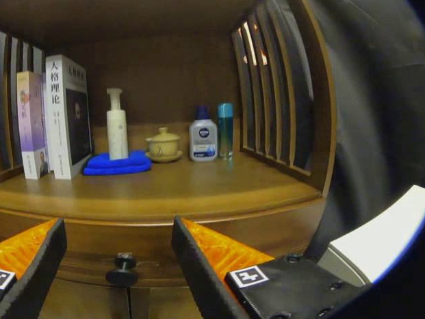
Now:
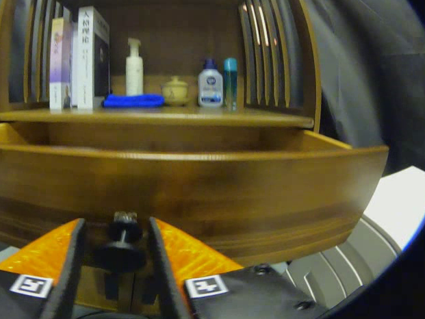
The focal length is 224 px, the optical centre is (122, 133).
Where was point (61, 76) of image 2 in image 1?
[33, 143]
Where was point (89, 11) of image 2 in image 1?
[58, 61]
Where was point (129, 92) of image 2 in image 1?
[112, 152]
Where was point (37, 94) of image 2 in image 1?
[9, 161]
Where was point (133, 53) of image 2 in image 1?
[114, 106]
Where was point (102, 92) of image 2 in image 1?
[83, 153]
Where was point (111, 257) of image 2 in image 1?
moved
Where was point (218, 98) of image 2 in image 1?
[212, 152]
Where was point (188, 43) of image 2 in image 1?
[176, 83]
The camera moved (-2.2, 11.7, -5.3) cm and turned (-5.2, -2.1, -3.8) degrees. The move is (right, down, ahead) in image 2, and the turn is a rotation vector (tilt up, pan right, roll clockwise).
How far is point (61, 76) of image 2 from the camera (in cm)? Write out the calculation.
Match in image 1: (33, 143)
Lens distortion: too large to triangulate
Depth: about 46.5 cm
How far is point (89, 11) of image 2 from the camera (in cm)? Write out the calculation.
Match in image 1: (58, 61)
Lens distortion: too large to triangulate
Depth: about 43.5 cm
